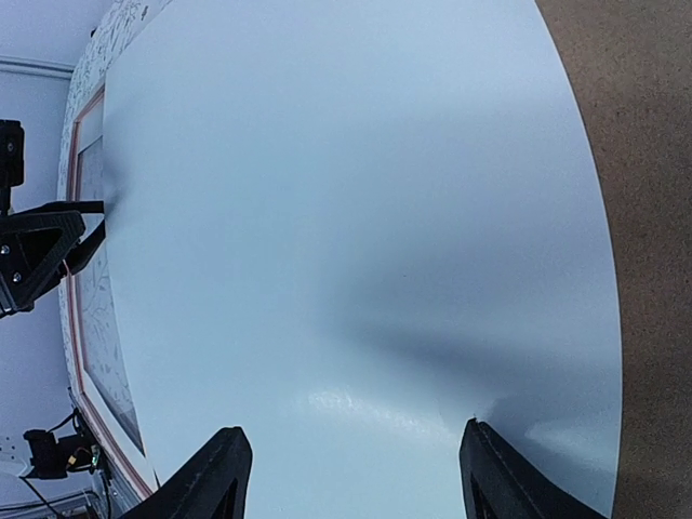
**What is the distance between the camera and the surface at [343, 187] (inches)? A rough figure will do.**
Maybe 5 inches.

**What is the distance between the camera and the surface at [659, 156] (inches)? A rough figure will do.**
Maybe 3 inches.

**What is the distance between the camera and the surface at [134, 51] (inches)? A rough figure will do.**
Maybe 10 inches.

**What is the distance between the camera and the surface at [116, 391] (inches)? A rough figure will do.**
Maybe 13 inches.

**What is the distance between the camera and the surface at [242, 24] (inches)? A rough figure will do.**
Maybe 6 inches.

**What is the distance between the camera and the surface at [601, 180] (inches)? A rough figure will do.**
Maybe 3 inches.

